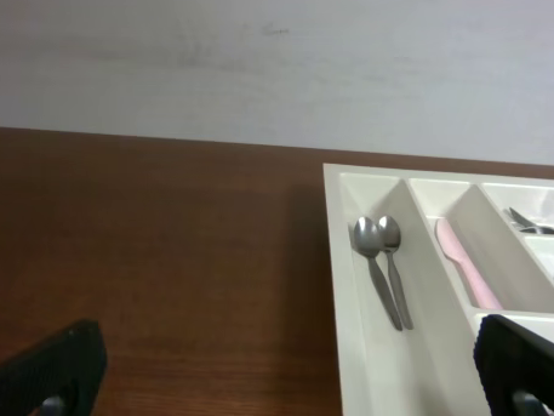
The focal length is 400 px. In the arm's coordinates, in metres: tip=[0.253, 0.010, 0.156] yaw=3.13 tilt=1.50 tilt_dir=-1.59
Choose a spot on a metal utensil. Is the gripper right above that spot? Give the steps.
Metal utensil: at (369, 241)
Going straight down, the gripper lands: below the image
Error right in the image: about 0.087 m
Error up in the image: about 0.254 m
Image right, in the arm's axes = (cos(yaw), sin(yaw)) = (cos(3.13), sin(3.13)) = (-1.000, 0.012)
Image up, in the arm's axes = (-sin(yaw), cos(yaw)) = (-0.012, -1.000)
Move = error right * image right + error up * image up = 0.087 * (-1.000, 0.012) + 0.254 * (-0.012, -1.000) = (-0.090, -0.253) m
New position = tip + move = (0.253, 0.010) + (-0.090, -0.253) = (0.163, -0.243) m
Distance to move = sqrt((-0.090)^2 + (-0.253)^2) = 0.269 m
Lined up (within 0.02 m)? 0.269 >= 0.02, so no
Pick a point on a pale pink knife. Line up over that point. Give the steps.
Pale pink knife: at (490, 300)
Going straight down, the gripper lands: below the image
Error right in the image: about 0.188 m
Error up in the image: about 0.191 m
Image right, in the arm's axes = (cos(yaw), sin(yaw)) = (cos(3.13), sin(3.13)) = (-1.000, 0.012)
Image up, in the arm's axes = (-sin(yaw), cos(yaw)) = (-0.012, -1.000)
Move = error right * image right + error up * image up = 0.188 * (-1.000, 0.012) + 0.191 * (-0.012, -1.000) = (-0.190, -0.189) m
New position = tip + move = (0.253, 0.010) + (-0.190, -0.189) = (0.063, -0.179) m
Distance to move = sqrt((-0.190)^2 + (-0.189)^2) = 0.268 m
Lined up before moving (within 0.02 m)? 0.268 >= 0.02, so no
